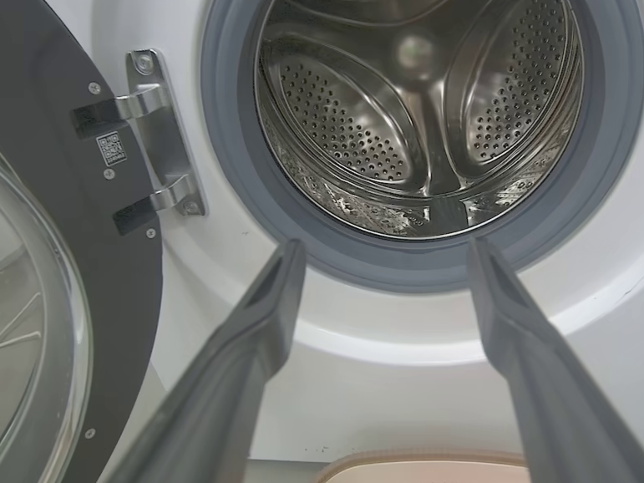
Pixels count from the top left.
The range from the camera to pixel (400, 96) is 67.7 cm.
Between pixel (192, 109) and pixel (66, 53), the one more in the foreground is pixel (66, 53).
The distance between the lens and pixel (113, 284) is 33.3 cm.
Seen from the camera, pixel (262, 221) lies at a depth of 39.8 cm.
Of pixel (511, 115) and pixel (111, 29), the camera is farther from pixel (511, 115).
